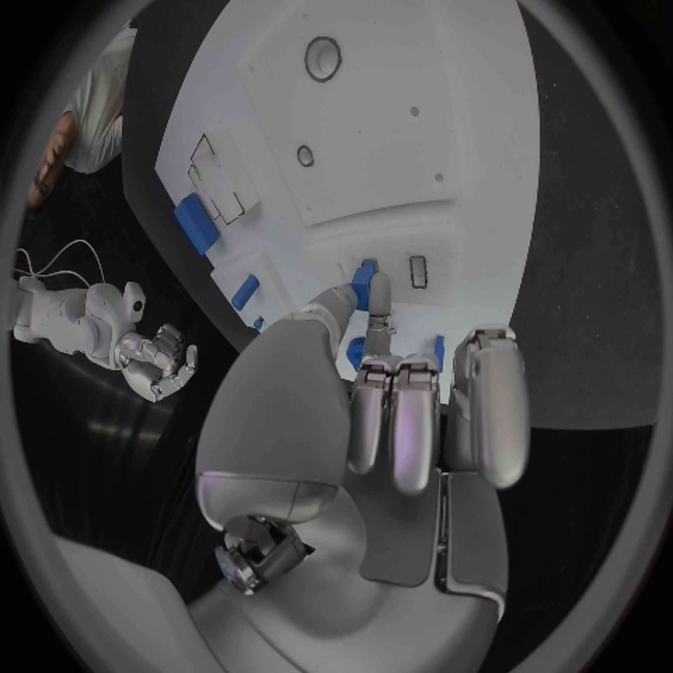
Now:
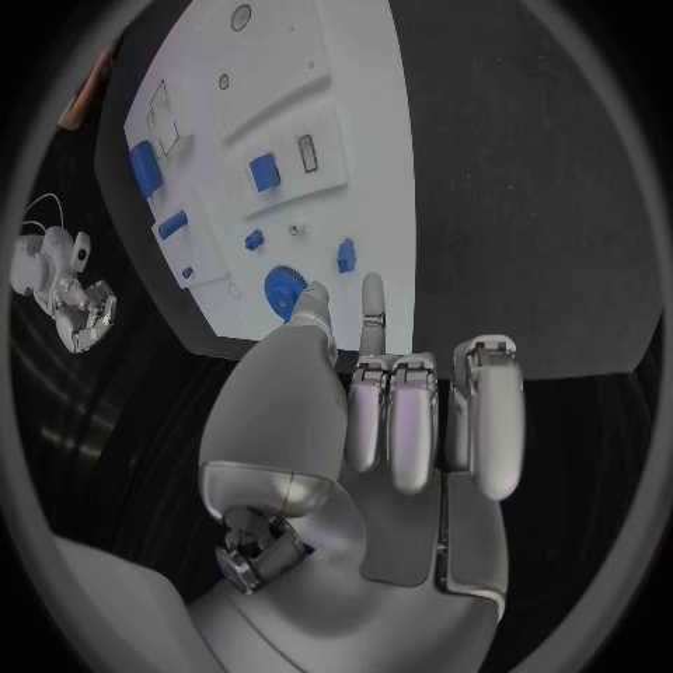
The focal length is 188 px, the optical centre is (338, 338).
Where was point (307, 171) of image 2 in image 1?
[415, 286]
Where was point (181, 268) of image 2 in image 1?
[252, 319]
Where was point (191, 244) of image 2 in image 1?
[264, 302]
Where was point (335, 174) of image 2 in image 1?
[444, 297]
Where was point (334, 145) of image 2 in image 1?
[449, 273]
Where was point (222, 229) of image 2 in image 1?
[302, 297]
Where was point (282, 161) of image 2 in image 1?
[387, 271]
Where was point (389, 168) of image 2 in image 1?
[493, 296]
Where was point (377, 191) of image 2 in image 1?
[478, 310]
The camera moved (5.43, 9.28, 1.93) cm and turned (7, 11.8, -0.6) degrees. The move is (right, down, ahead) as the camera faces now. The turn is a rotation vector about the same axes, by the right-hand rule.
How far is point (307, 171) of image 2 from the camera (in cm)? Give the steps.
Same point in image 1: (415, 286)
Lens distortion: too large to triangulate
Estimated depth ≈ 12.6 cm
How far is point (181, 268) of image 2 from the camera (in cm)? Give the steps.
Same point in image 1: (252, 319)
Lens distortion: too large to triangulate
Estimated depth ≈ 23.4 cm
